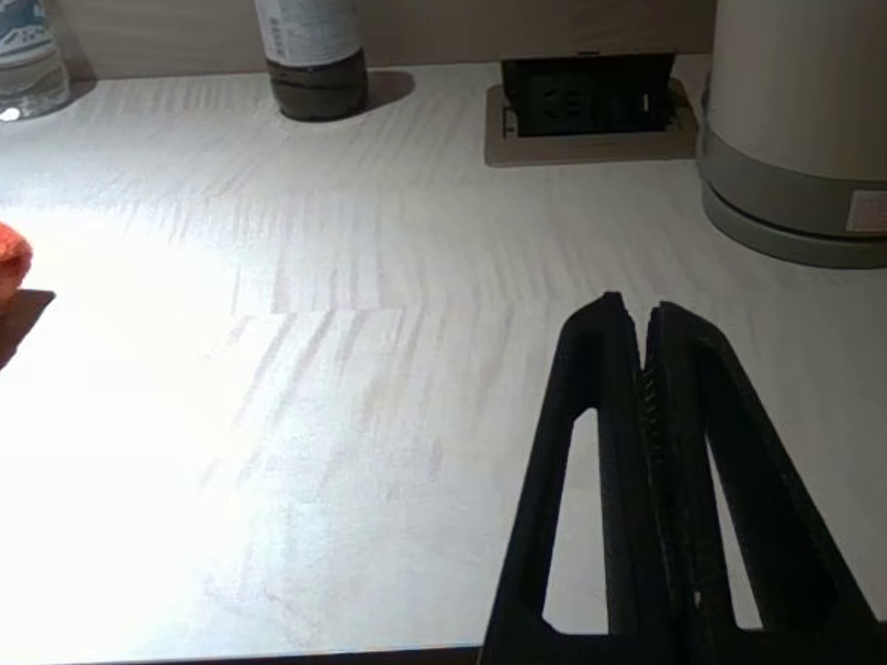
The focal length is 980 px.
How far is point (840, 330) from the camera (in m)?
0.46
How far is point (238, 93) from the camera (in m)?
0.70
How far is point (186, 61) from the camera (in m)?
0.72
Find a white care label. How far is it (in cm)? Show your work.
Location: (308, 26)
Edges: (259, 27), (352, 15)
Apparent size = sqrt((352 - 259)**2 + (27 - 15)**2) = 94 px
Physical size ~ 5.9 cm
Distance = focal length * physical size / apparent size = 980 * 5.9 / 94 = 61.5 cm
